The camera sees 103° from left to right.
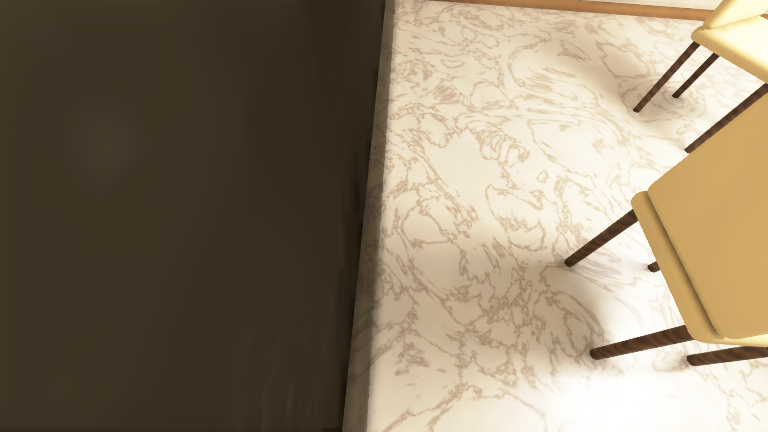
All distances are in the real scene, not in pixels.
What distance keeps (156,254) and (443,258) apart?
1322mm

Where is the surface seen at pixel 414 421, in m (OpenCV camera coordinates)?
(0.104, 0.699, 1.050)

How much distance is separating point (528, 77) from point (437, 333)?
1.86 metres

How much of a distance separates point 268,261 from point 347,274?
0.63m

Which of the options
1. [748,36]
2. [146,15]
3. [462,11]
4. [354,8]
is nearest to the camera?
[146,15]

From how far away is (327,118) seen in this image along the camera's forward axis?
414 millimetres

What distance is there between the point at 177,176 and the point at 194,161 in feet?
0.04

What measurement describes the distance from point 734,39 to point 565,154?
34.75 inches

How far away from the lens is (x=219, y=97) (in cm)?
14.6

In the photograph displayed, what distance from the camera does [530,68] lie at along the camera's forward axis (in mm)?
2182

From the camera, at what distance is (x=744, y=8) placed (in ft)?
4.93

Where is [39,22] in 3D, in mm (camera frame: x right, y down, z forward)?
(-78, -44, 70)

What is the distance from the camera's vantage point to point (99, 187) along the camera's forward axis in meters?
0.09

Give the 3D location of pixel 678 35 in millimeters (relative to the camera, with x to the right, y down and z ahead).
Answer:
(2408, -1476, 2523)

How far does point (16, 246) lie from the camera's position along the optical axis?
0.07 meters

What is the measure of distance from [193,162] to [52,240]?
61mm

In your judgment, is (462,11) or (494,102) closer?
(494,102)

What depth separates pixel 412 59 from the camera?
217.6 centimetres

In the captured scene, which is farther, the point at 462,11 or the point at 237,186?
the point at 462,11

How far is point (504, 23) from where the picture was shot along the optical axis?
250.0 cm

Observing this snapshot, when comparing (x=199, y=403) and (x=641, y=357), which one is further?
(x=641, y=357)

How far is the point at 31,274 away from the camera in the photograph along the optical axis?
72 millimetres

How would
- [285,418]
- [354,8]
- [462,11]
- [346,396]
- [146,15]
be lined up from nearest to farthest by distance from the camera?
[146,15]
[285,418]
[354,8]
[346,396]
[462,11]
